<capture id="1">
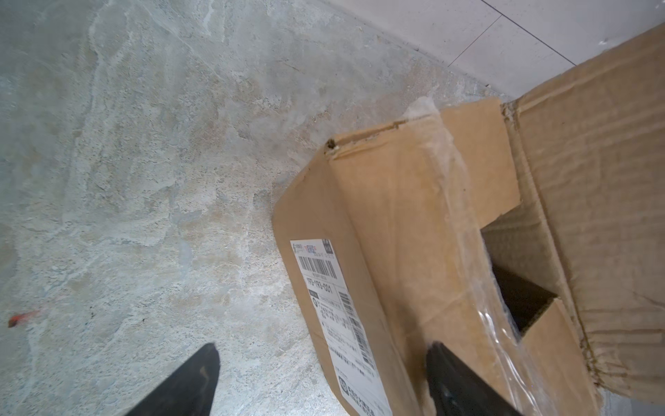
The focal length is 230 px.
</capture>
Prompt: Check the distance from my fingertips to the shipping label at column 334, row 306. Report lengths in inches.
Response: The gap is 1.8 in.

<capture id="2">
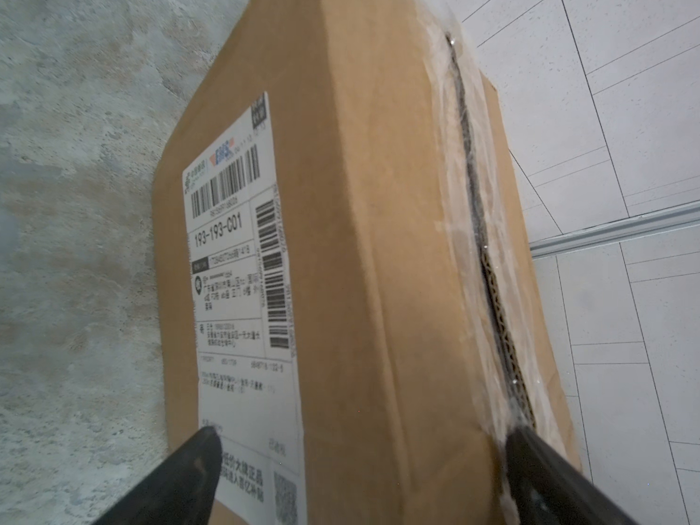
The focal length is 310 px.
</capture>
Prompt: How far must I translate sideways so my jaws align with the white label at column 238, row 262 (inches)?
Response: 1.7 in to the left, roughly.

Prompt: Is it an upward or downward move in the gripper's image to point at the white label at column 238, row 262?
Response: Up, in the image.

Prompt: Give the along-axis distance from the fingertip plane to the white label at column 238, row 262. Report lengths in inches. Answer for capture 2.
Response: Approximately 1.6 in.

